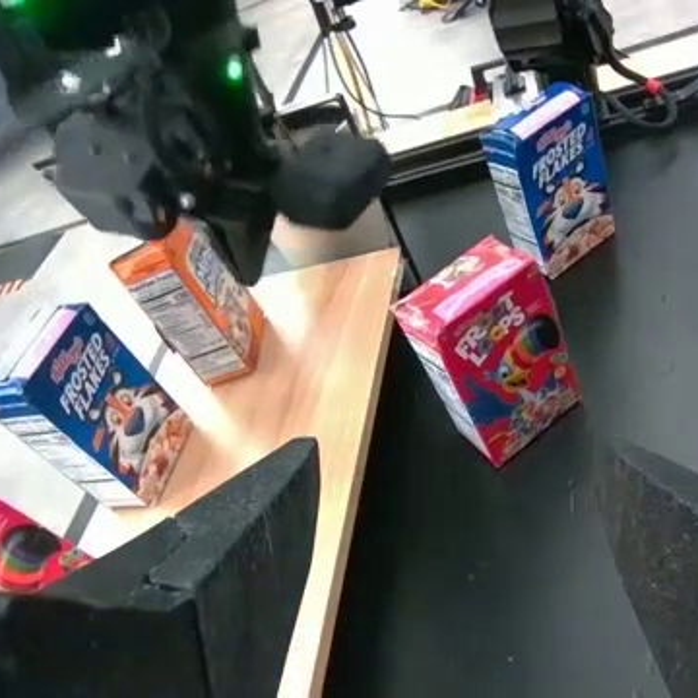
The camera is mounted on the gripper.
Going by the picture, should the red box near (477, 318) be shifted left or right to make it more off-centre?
Right

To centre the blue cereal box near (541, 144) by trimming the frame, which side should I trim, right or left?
Left

